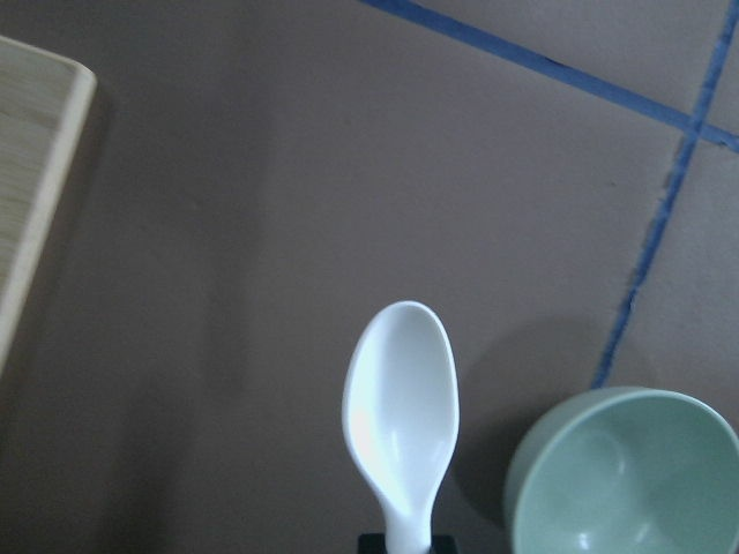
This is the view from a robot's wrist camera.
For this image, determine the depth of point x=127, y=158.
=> Approx. 10.9 inches.
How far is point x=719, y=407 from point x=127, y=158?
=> Approx. 15.2 inches.
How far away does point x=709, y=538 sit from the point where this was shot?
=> Approx. 11.8 inches.
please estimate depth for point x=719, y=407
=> Approx. 13.6 inches.
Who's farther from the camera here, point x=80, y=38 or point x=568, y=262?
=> Point x=568, y=262.
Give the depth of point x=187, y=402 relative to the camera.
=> Approx. 11.5 inches.
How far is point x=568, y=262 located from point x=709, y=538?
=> Approx. 6.8 inches.
